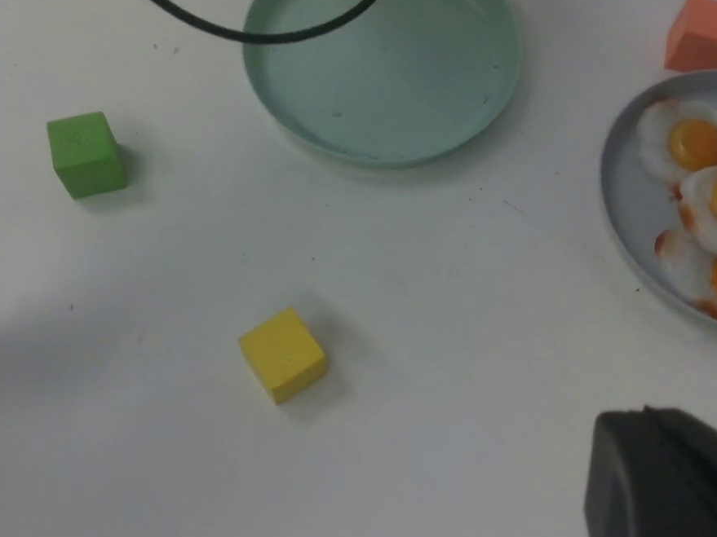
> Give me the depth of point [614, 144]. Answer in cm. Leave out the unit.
48.7
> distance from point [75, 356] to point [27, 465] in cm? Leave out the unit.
6.4
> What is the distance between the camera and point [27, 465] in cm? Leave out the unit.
39.9
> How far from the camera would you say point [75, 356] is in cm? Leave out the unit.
42.4
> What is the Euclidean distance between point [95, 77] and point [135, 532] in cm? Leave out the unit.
29.9
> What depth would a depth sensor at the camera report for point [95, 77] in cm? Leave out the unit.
50.3
